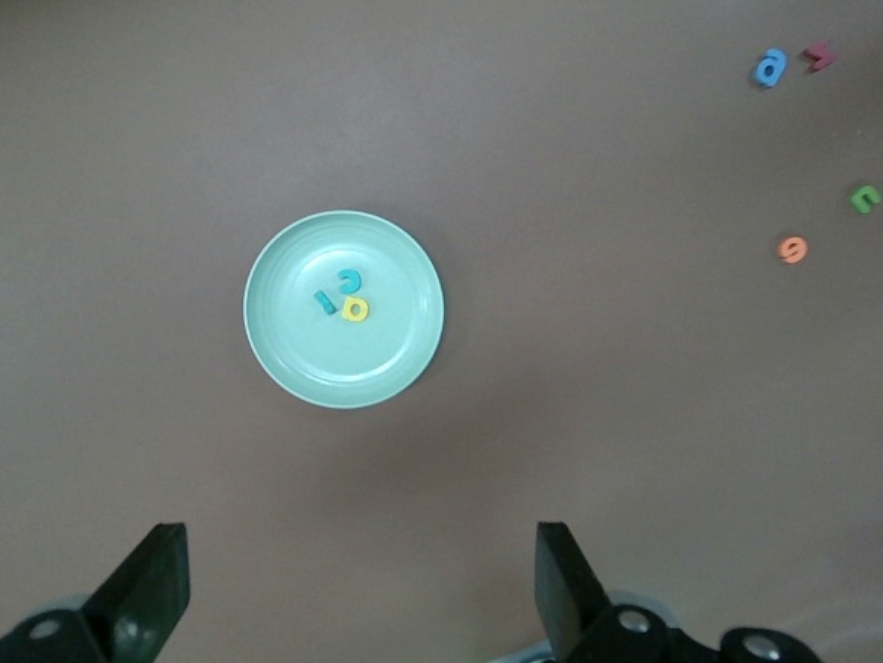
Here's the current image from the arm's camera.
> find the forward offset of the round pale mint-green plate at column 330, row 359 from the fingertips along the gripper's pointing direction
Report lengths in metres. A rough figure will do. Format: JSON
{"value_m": 0.44}
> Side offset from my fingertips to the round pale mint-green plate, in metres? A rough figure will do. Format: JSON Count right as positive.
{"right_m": -0.06}
